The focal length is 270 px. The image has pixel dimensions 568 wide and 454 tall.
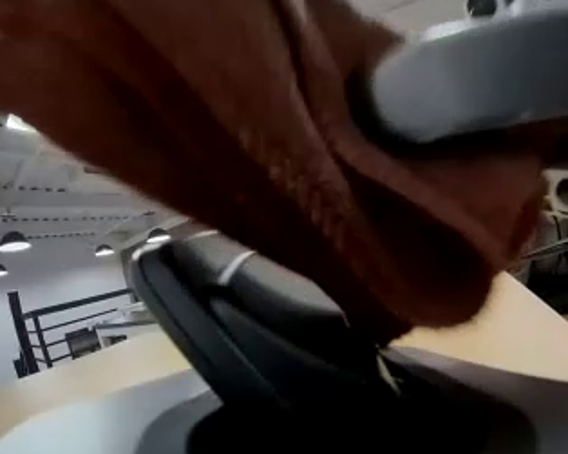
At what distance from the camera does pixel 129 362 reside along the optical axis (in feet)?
1.785

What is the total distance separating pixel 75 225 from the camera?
5312mm

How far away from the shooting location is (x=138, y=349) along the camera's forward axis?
0.650m

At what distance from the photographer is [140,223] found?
574.6cm

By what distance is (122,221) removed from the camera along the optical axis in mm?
5663

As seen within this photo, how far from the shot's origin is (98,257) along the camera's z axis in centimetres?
578.6
